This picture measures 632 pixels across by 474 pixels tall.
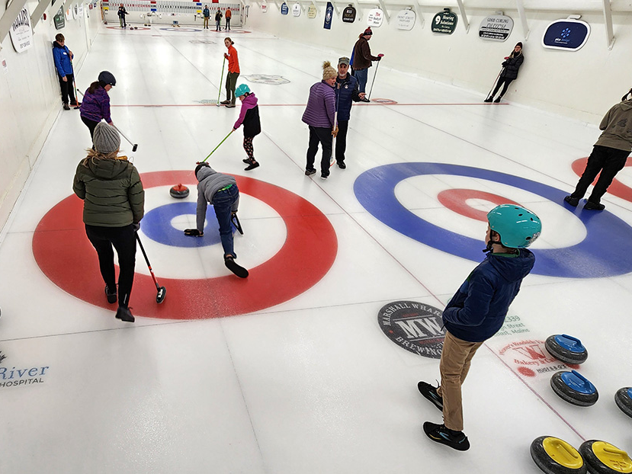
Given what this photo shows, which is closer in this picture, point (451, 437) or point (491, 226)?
point (491, 226)

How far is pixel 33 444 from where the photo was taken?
7.95 feet

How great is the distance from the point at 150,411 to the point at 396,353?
1985 millimetres

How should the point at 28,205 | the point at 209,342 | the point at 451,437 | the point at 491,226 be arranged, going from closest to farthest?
the point at 491,226, the point at 451,437, the point at 209,342, the point at 28,205

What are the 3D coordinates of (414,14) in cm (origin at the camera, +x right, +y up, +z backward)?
(411, 949, -1853)

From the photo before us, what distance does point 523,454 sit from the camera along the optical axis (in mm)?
2965

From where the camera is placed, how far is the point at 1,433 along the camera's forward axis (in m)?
2.44

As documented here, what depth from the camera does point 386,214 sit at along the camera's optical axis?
6.04m

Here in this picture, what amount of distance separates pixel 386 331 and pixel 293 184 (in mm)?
3442

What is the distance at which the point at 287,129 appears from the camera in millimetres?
9468

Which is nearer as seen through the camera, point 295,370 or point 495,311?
point 495,311

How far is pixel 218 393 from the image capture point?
117 inches

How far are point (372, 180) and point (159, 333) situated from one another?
4655 millimetres

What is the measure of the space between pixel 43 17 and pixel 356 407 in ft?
30.9

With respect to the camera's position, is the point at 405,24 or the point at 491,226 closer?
the point at 491,226

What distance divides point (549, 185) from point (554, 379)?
17.5ft

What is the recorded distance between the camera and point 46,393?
108 inches

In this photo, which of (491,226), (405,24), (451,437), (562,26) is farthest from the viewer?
(405,24)

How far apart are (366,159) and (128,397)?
6.30m

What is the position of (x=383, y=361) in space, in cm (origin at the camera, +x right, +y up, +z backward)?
(53, -102, -351)

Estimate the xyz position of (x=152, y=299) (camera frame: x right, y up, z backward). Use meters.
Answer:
(-1.53, -0.58, -3.78)

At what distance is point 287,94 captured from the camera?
1295cm

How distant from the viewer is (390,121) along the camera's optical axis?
36.1ft
